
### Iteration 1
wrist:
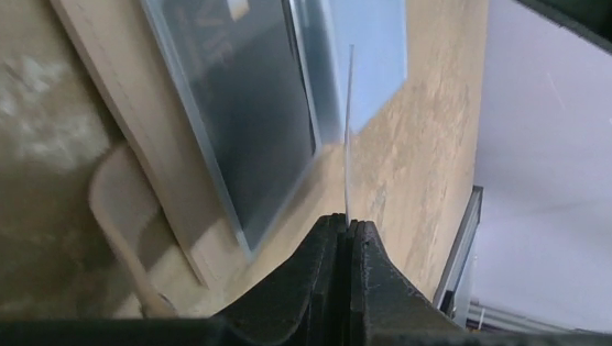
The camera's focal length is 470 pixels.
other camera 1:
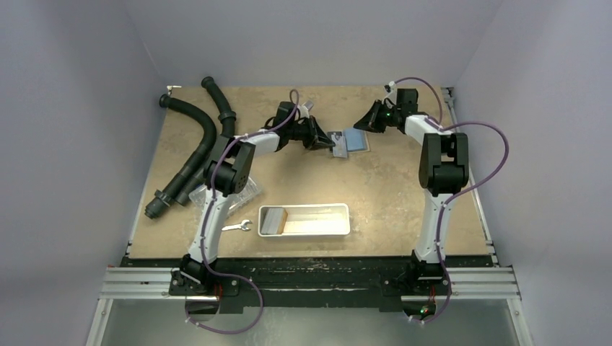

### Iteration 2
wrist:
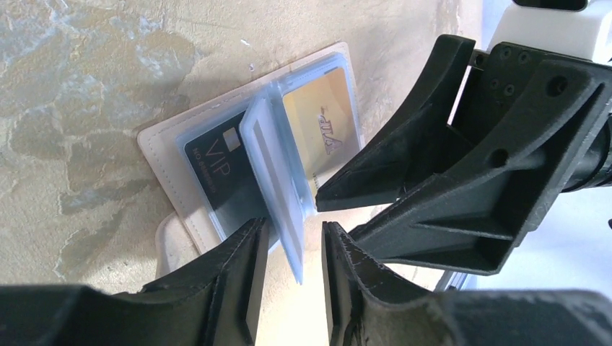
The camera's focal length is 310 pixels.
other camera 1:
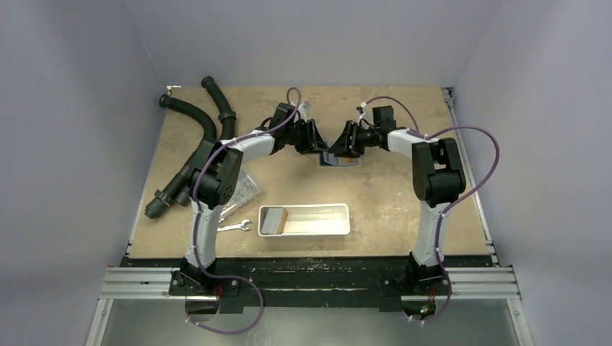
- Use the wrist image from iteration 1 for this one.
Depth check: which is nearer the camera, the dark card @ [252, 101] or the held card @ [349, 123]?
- Going with the dark card.
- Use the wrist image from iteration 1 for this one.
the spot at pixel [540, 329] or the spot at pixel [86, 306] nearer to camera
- the spot at pixel [86, 306]
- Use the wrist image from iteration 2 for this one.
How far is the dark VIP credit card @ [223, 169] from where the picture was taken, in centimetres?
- I'd estimate 17 cm.
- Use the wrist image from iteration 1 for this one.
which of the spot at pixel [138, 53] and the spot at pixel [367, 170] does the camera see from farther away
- The spot at pixel [367, 170] is the farther one.
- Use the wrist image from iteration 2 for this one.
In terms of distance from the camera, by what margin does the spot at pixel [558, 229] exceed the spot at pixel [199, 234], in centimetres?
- Estimated 42 cm.
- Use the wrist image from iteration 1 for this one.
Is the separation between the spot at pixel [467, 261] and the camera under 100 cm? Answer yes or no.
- Yes
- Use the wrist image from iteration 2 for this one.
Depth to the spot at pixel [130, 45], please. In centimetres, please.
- Around 13 cm.
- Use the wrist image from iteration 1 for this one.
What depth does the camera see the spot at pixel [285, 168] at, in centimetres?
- About 17 cm.
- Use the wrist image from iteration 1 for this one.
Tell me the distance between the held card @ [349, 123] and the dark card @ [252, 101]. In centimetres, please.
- 6 cm or so.
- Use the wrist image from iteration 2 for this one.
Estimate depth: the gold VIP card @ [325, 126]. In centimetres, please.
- Maybe 21 cm.
